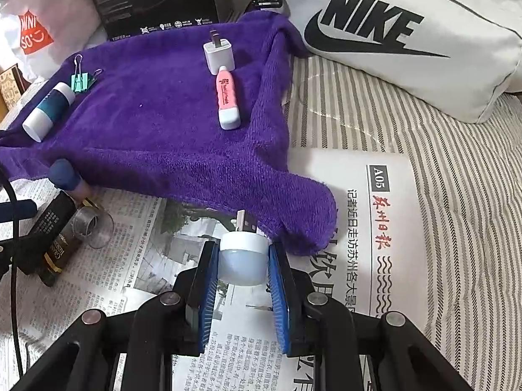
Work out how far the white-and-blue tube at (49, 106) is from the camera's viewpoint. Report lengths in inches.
Roughly 9.3 inches.
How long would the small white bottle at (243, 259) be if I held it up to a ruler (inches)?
Approximately 1.2 inches.
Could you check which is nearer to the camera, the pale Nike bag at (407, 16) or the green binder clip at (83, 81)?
The pale Nike bag, it seems.
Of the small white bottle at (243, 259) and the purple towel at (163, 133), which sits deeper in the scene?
The purple towel, by depth.
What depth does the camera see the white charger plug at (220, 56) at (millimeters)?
234 millimeters or so.
